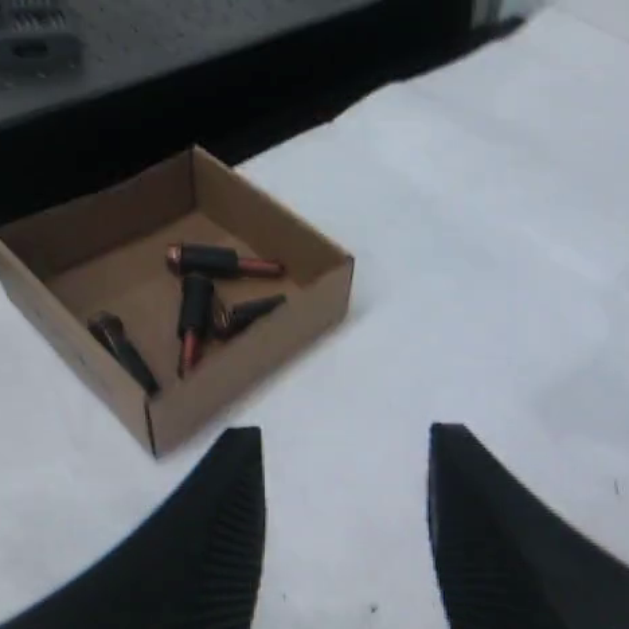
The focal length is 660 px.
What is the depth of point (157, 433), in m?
0.338
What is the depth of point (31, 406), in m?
0.363
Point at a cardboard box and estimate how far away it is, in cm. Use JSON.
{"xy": [82, 258], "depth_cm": 43.4}
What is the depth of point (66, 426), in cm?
35.7
